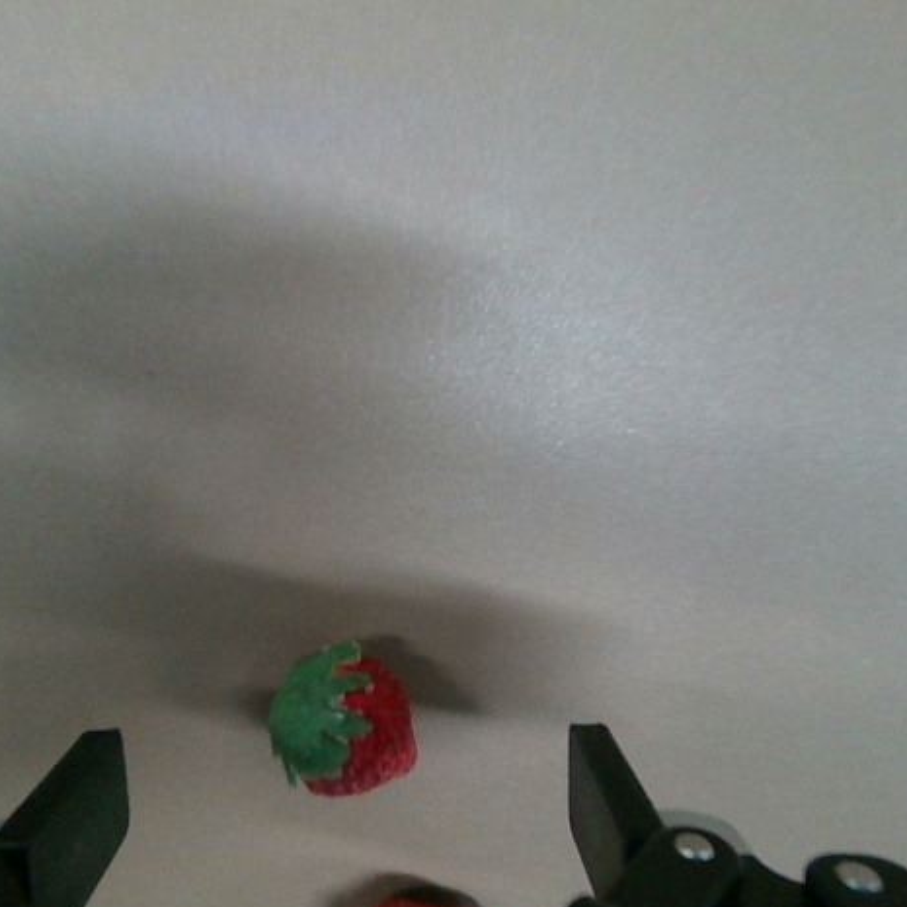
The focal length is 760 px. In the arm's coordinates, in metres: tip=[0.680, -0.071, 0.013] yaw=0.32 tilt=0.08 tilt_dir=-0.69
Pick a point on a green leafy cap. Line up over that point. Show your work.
Green leafy cap: at (313, 726)
Where the gripper would land: (349, 745)
Gap right in the picture ≈ -0.007 m
Gap up in the picture ≈ 0.007 m
Picture right, in the arm's axes = (cos(yaw), sin(yaw)) = (cos(0.32), sin(0.32)) = (0.949, 0.315)
Picture up, in the arm's axes = (-sin(yaw), cos(yaw)) = (-0.315, 0.949)
Move = gap right × picture right + gap up × picture up = -0.007 × (0.949, 0.315) + 0.007 × (-0.315, 0.949) = (-0.009, 0.004) m
Goal = tip + move = (0.680, -0.071) + (-0.009, 0.004) = (0.671, -0.067) m
Length of the move = √((-0.009)² + 0.004²) = 0.010 m
Lined up before the move (within 0.02 m)? 0.010 < 0.02, so yes
